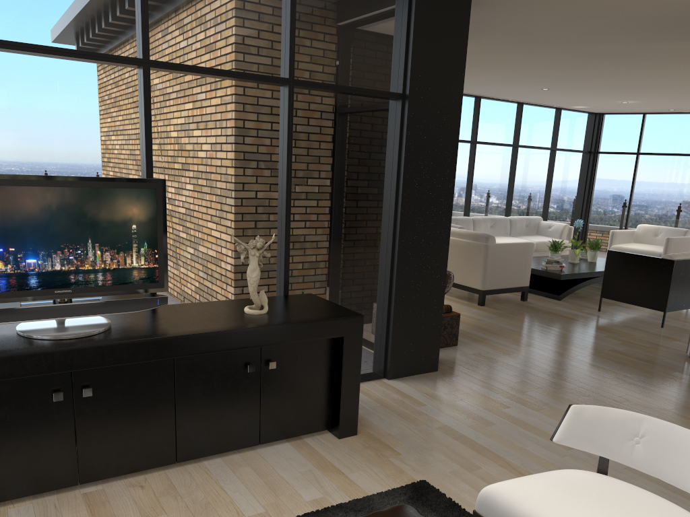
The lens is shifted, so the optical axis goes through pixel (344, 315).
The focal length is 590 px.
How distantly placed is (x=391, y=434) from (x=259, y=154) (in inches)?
74.2

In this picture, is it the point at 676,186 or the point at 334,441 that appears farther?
the point at 676,186

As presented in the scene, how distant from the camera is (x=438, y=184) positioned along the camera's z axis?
4.31 meters

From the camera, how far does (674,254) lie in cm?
649

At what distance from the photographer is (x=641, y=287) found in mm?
6680

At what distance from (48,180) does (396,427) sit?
2.33 metres

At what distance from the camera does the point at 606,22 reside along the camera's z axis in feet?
15.2

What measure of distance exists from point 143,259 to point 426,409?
2.07 metres

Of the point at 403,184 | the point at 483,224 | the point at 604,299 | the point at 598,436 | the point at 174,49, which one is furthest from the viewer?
the point at 483,224

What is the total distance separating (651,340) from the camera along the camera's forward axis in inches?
236

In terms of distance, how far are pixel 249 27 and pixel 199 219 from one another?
3.75 feet

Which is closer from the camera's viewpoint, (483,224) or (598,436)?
(598,436)

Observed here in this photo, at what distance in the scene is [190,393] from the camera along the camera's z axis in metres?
3.00

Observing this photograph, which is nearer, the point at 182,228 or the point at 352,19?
the point at 182,228

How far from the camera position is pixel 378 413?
3871 mm

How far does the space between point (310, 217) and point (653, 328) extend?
175 inches

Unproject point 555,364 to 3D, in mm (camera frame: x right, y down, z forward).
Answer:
(1794, 418, 5067)

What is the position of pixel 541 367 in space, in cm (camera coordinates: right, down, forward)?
(164, 44, 496)

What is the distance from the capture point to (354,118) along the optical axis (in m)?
3.93

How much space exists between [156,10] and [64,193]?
1195 mm

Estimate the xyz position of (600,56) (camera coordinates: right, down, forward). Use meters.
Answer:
(2.54, -2.58, 5.92)

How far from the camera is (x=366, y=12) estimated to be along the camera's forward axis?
3799 mm

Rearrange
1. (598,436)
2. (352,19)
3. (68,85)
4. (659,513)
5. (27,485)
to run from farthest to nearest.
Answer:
(352,19)
(68,85)
(27,485)
(598,436)
(659,513)
